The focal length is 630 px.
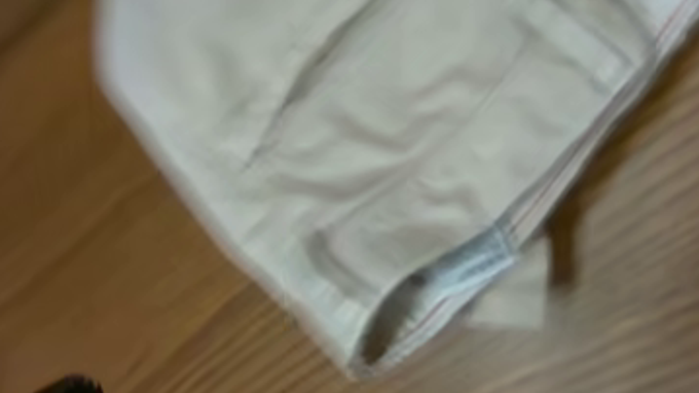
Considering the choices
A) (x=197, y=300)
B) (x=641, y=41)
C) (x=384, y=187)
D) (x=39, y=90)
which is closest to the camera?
(x=641, y=41)

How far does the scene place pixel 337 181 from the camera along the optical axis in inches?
10.55

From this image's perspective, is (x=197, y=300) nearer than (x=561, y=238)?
No

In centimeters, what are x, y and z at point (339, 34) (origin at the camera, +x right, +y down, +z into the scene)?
(-0.4, -7.2, 27.7)

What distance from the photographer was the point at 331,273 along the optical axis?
9.92 inches

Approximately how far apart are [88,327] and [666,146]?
1.299 feet

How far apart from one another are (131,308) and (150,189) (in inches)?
3.26

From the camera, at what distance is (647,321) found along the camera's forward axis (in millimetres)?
304

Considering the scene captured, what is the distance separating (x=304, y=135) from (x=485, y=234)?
89 mm

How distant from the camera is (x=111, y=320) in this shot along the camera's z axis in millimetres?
454

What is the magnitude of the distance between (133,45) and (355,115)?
118mm

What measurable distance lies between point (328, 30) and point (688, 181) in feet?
0.62

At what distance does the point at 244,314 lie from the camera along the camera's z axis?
40.7 centimetres

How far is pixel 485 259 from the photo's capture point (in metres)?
0.25

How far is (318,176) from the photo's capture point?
27.1 cm

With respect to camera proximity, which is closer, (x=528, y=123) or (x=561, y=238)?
(x=528, y=123)

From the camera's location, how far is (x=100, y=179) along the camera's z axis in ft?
1.50

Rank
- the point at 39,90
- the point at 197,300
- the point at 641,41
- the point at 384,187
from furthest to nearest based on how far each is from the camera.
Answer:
1. the point at 39,90
2. the point at 197,300
3. the point at 384,187
4. the point at 641,41

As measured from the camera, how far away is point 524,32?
236 millimetres

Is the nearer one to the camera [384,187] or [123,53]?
[384,187]

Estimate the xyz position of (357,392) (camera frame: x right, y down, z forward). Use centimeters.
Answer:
(0.5, 11.4, 37.4)

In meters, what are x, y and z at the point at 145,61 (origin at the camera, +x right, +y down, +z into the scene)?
(-0.095, -0.064, 0.304)

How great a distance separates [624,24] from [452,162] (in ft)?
0.27
